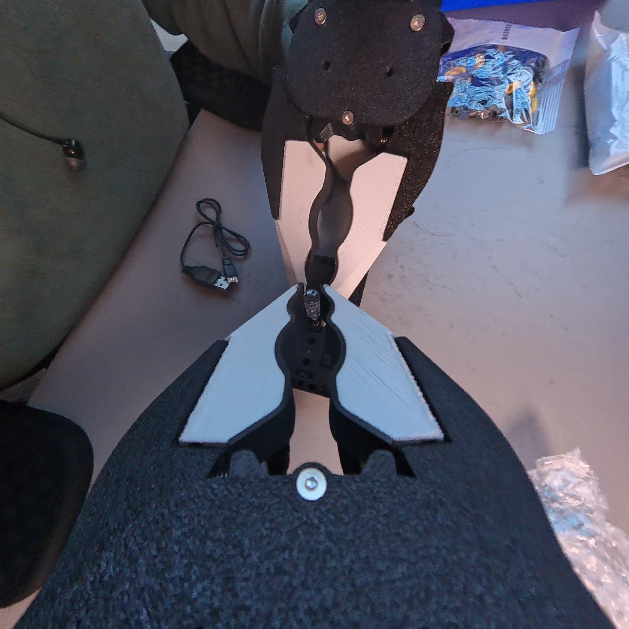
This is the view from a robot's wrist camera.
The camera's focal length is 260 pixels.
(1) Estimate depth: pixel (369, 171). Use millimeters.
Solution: It's roughly 136 millimeters from the lens.
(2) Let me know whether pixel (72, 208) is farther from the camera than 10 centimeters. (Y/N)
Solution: Y.
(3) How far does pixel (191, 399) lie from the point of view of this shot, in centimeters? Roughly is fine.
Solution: About 7 centimeters from the camera.
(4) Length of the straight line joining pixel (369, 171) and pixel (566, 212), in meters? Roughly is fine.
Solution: roughly 0.21 meters
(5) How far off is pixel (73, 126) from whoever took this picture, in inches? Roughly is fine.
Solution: It's 7 inches away.
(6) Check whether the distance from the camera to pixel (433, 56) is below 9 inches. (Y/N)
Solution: Y.
